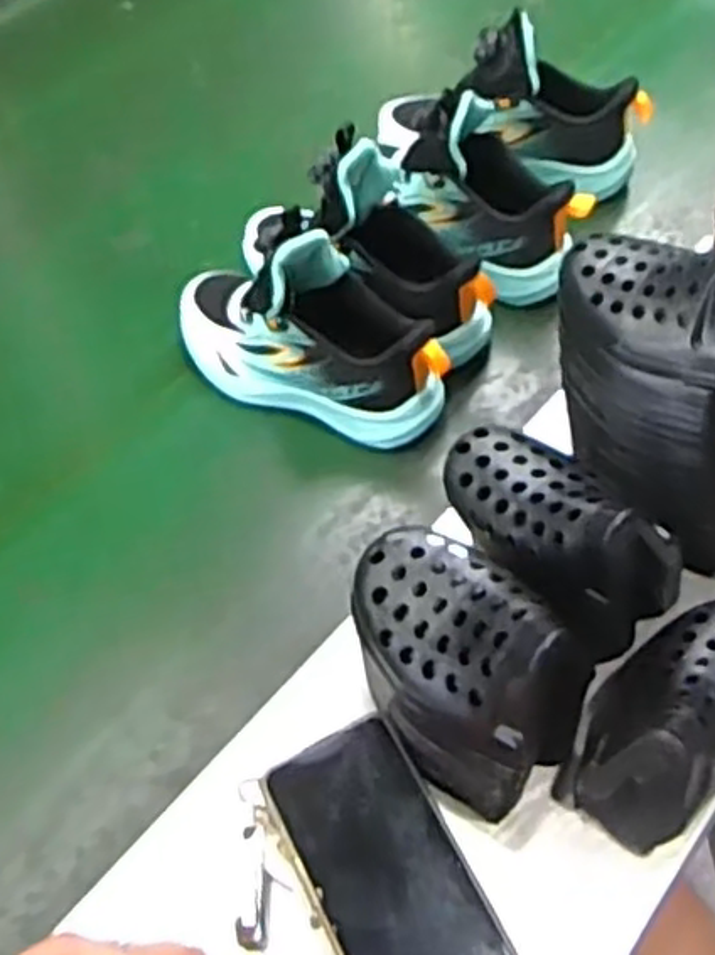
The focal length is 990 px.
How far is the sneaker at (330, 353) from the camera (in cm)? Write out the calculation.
Edge pixels: (210, 271), (410, 444)
Physical size across the view ~ 18.1 cm
Size in pixels = sqrt((410 - 210)**2 + (444 - 271)**2) = 264 px
Depth = focal length * physical size / size in pixels = 990 * 18.1 / 264 = 67.9 cm
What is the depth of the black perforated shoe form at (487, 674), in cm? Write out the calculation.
Edge pixels: (361, 554), (562, 760)
Physical size across the view ~ 14.7 cm
Size in pixels = sqrt((562 - 361)**2 + (760 - 554)**2) = 288 px
Depth = focal length * physical size / size in pixels = 990 * 14.7 / 288 = 50.5 cm
